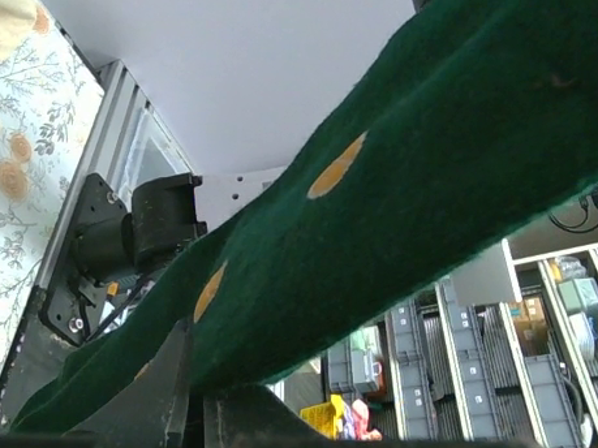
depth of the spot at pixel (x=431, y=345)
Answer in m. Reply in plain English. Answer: Relative to the camera, the spot at pixel (x=431, y=345) sits at a depth of 4.29 m.
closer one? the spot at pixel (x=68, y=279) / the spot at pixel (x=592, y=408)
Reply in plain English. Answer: Comparing how far the spot at pixel (x=68, y=279) and the spot at pixel (x=592, y=408) are from the camera, the nearer is the spot at pixel (x=68, y=279).
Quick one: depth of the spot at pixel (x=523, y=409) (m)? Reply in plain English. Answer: From the look of it, the spot at pixel (x=523, y=409) is 3.82 m from the camera.
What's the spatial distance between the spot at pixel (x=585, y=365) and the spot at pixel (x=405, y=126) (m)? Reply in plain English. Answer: distance from the spot at pixel (x=585, y=365) to the spot at pixel (x=405, y=126) is roughly 4.34 m
